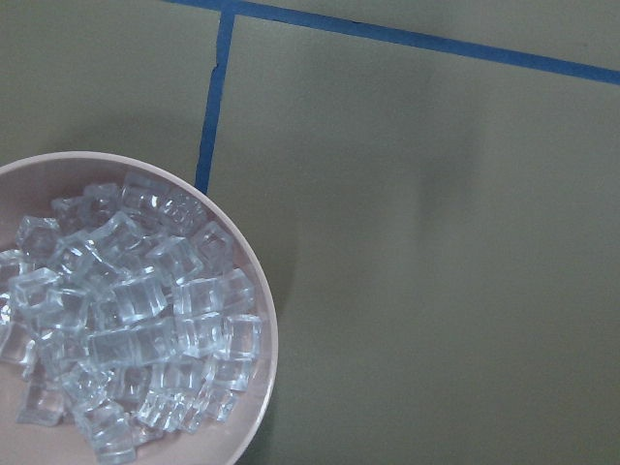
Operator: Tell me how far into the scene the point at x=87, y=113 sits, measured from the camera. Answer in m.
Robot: 0.321
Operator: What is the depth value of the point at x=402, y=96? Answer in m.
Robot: 0.330
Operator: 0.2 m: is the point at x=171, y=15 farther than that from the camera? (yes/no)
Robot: yes
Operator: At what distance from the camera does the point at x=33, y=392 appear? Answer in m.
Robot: 0.287
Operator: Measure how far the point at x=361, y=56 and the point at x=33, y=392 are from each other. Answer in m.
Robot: 0.319
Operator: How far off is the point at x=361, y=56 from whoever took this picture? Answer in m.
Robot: 0.327
